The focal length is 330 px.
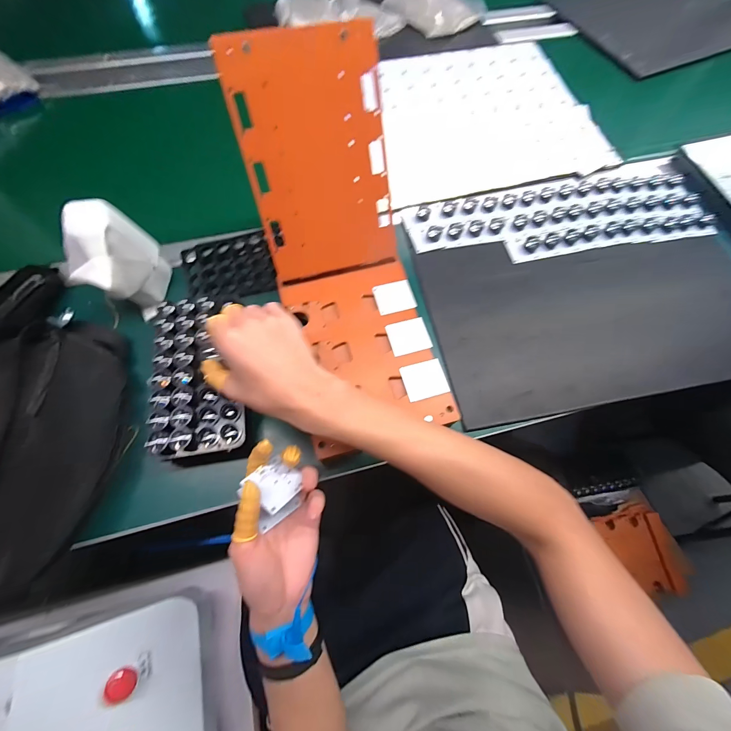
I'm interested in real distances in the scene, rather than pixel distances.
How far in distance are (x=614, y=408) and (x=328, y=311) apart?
3.222 ft

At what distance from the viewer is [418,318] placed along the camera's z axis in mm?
421

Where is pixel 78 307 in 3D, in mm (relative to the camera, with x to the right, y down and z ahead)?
(-392, -80, 446)

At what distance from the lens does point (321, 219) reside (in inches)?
15.82

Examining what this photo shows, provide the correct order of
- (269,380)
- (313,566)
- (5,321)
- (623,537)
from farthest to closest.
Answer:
(623,537)
(5,321)
(313,566)
(269,380)

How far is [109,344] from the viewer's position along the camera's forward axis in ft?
1.367

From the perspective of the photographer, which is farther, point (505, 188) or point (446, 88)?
point (446, 88)

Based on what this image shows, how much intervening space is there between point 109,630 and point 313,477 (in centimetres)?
32.2

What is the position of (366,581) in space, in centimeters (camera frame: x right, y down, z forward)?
(0.2, 36.2, 54.7)

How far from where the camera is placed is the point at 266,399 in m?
0.285

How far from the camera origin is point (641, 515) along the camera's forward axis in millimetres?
800

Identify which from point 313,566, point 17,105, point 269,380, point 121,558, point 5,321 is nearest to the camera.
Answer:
point 269,380

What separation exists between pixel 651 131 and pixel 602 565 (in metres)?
1.144

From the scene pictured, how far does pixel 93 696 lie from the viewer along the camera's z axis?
346 millimetres

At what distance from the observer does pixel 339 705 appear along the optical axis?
1.124 feet

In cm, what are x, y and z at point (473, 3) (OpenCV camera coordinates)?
(23.9, -79.9, 71.9)

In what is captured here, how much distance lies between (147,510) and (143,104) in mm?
773

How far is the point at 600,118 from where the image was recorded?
814 millimetres

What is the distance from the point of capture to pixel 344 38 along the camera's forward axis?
12.76 inches

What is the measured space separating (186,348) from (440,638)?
1.679ft

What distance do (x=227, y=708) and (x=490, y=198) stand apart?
0.826m

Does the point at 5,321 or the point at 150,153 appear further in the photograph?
the point at 150,153

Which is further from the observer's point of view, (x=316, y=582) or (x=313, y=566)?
(x=316, y=582)
